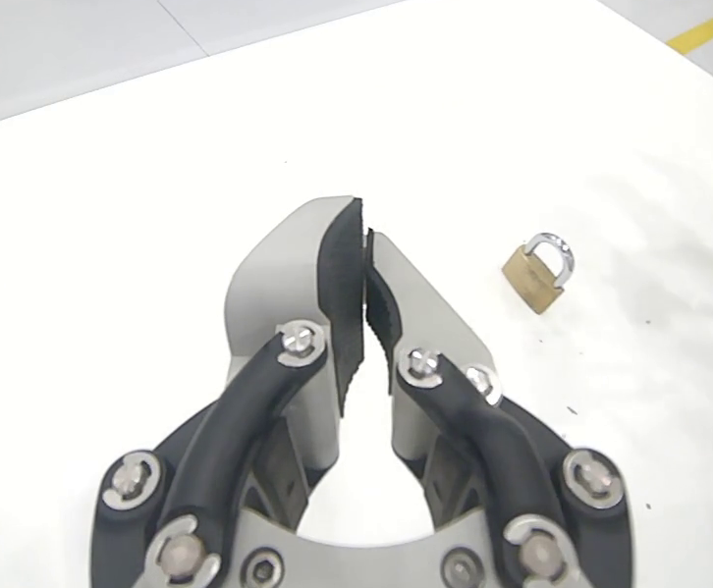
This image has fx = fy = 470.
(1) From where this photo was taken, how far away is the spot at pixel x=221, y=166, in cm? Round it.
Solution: It's 37 cm away.
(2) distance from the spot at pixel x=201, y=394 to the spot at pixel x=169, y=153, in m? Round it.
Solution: Close to 0.20 m.
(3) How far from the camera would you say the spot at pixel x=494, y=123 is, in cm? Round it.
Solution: I'd say 45 cm.
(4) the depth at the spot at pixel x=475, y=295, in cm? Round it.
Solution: About 35 cm from the camera.
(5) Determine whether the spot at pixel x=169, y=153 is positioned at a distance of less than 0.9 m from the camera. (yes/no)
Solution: Yes
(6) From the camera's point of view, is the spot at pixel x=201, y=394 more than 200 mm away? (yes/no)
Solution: Yes
